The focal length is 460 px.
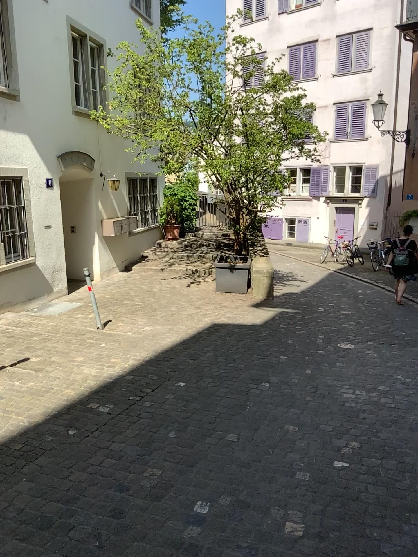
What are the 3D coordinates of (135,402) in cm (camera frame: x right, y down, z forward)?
(-62, 104, 384)

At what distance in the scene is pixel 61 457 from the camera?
294 centimetres

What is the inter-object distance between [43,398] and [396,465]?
275 centimetres

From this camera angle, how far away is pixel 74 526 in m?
2.27

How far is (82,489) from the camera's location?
8.50 feet

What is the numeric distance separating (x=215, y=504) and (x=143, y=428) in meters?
1.04

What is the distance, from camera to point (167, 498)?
2.51m

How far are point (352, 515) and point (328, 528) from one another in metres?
0.18

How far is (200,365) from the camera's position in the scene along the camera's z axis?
482 centimetres

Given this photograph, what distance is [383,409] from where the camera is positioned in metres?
3.72

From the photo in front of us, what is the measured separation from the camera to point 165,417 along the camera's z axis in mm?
3539

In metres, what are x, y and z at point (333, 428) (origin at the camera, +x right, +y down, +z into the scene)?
(0.90, 1.10, 3.37)

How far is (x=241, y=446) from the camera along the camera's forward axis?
10.1 ft

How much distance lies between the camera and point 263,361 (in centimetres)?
495

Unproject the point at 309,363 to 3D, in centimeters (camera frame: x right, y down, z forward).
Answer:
(105, 91, 489)
